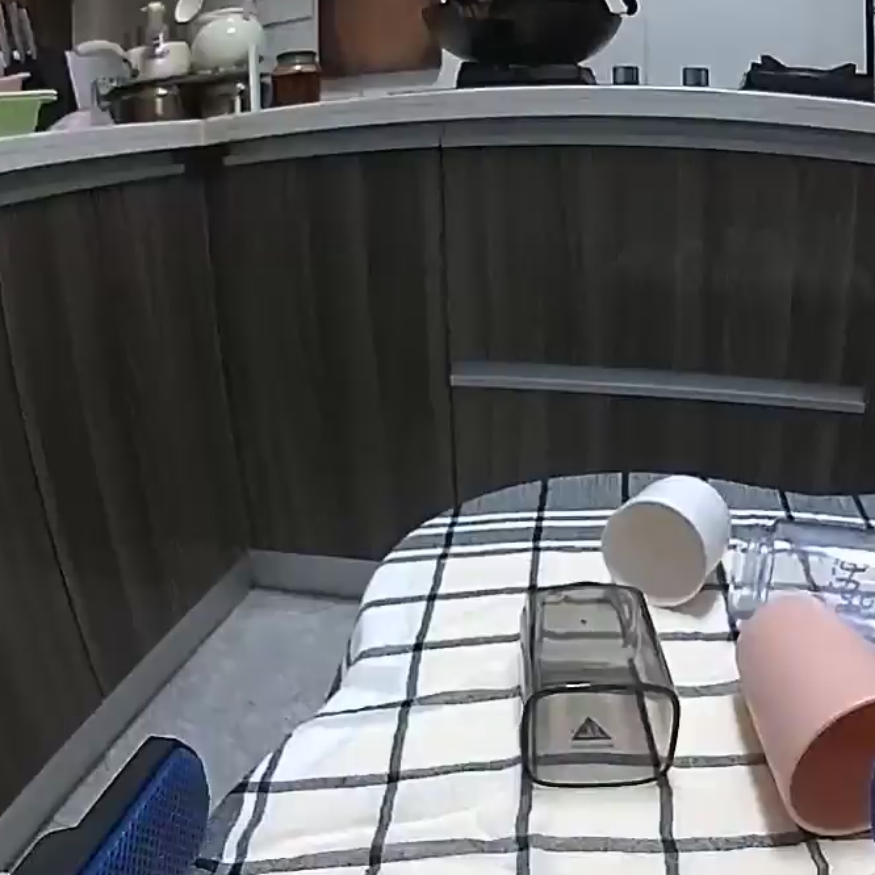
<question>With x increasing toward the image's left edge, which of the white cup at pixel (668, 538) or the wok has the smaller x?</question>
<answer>the white cup</answer>
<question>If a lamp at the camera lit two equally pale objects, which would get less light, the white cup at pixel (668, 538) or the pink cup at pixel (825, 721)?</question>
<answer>the white cup</answer>
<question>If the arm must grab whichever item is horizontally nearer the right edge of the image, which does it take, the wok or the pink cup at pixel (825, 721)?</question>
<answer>the pink cup</answer>
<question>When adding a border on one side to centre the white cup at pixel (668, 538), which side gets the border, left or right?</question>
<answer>right</answer>
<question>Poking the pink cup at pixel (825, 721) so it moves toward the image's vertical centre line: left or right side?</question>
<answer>right</answer>
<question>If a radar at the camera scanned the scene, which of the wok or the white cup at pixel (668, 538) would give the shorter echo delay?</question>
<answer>the white cup</answer>
